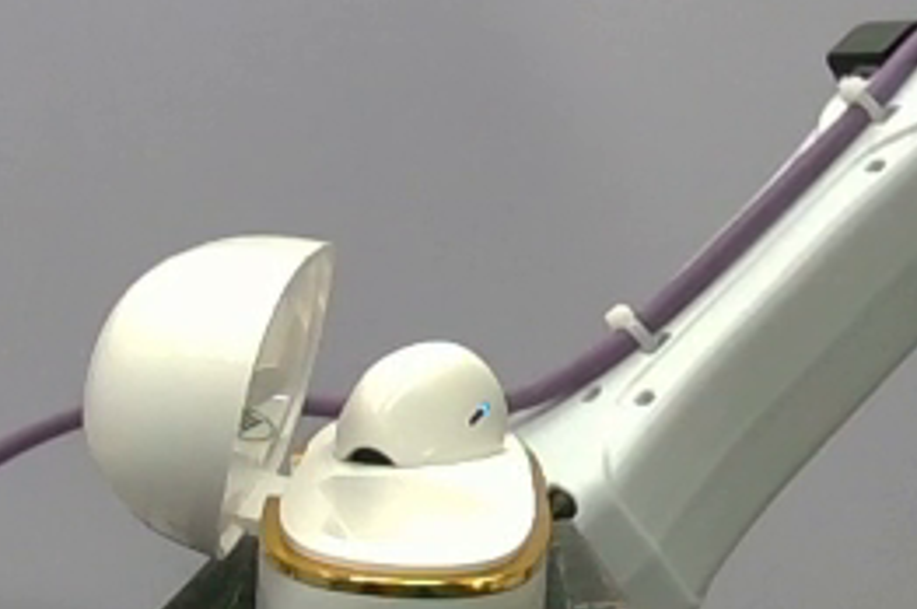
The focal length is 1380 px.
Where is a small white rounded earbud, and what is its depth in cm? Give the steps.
Location: (428, 404)
Endpoints: (348, 406), (505, 406)
Apparent span = 505 - 348 = 157 px
Real span ≈ 1.5 cm
Depth = focal length · real span / apparent span = 1380 · 1.5 / 157 = 13.2 cm
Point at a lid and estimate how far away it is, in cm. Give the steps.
Location: (194, 400)
Endpoints: (150, 523), (244, 241)
Apparent span = √((244 - 150)² + (523 - 241)²) = 297 px
Real span ≈ 2.8 cm
Depth = focal length · real span / apparent span = 1380 · 2.8 / 297 = 13.0 cm
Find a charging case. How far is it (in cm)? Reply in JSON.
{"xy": [404, 575], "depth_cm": 10.5}
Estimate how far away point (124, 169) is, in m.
0.919
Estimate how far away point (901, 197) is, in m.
0.371
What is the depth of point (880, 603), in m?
0.795
